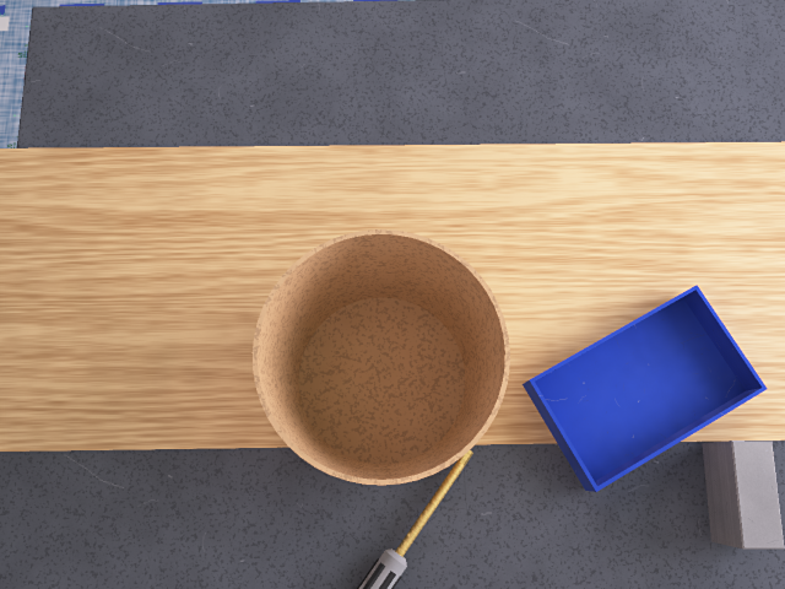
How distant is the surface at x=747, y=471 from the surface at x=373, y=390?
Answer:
0.236 m
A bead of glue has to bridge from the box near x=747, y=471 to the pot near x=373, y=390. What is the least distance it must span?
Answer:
0.154 m
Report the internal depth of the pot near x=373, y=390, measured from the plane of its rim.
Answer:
0.111 m
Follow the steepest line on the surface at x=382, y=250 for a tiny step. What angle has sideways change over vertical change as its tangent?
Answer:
3°
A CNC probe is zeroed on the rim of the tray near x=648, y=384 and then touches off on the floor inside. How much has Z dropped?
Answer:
0.021 m
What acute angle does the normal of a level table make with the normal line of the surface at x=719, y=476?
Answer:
90°
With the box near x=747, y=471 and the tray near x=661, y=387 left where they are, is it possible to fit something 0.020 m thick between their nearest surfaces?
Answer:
No
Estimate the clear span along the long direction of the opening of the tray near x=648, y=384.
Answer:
0.127 m
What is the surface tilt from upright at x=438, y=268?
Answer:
3°
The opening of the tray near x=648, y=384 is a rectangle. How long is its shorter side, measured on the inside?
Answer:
0.074 m
